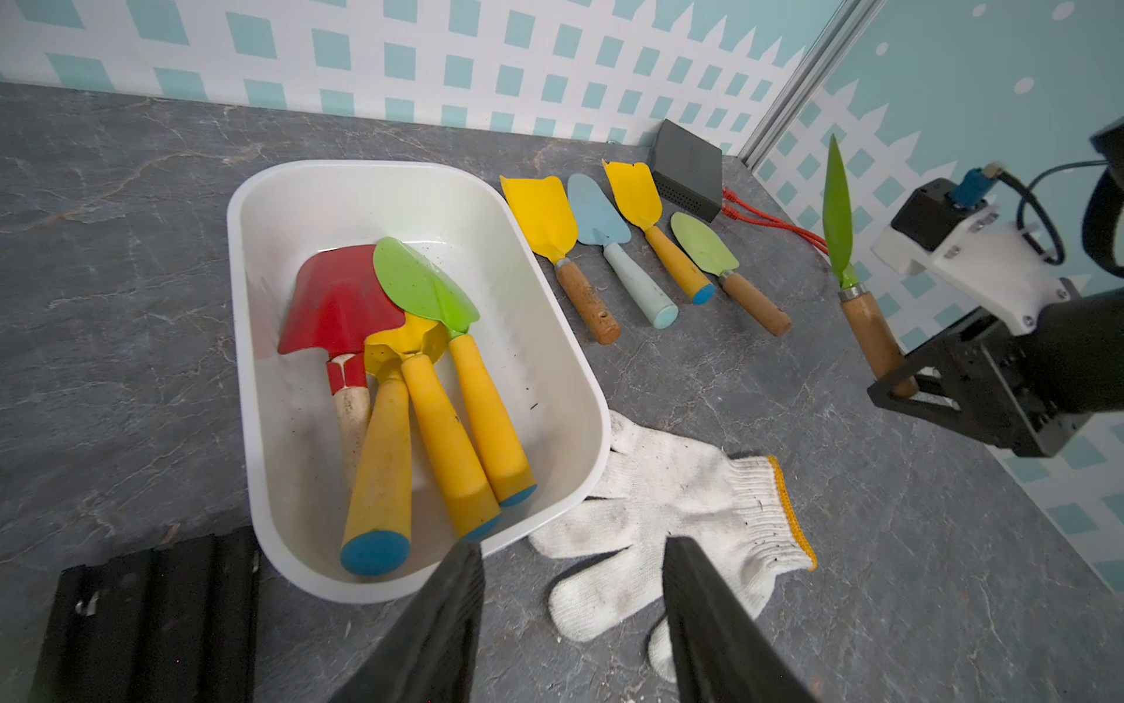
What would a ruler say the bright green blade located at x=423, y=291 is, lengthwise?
around 8.4 cm
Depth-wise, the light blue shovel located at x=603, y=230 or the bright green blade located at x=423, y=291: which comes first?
the bright green blade
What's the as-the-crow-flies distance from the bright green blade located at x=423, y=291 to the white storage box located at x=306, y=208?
around 9.1 cm
